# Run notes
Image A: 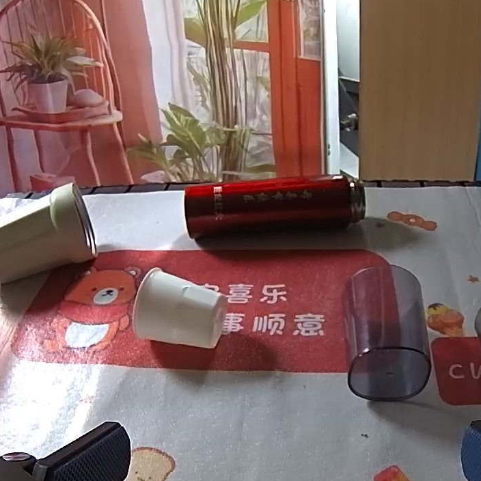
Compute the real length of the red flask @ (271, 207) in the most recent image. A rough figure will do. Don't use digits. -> Twenty centimetres
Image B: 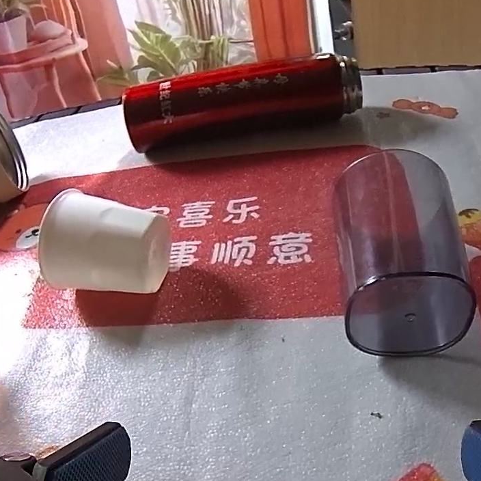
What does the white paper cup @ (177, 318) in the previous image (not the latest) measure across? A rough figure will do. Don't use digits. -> Eight centimetres
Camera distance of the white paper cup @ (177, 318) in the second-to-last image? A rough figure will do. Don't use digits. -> Forty-one centimetres
